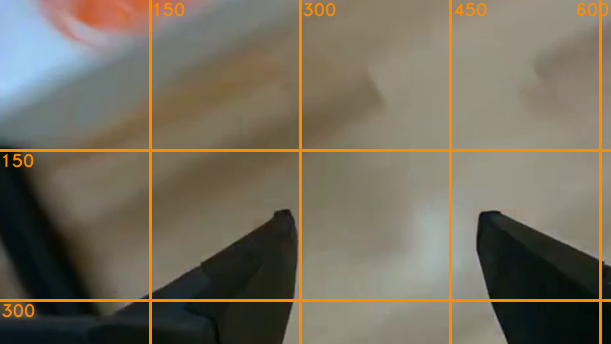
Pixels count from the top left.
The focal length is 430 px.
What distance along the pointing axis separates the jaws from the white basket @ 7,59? Something like 6.0 inches.
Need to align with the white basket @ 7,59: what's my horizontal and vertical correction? 8.3 inches left and 0.9 inches up, then it's aligned.
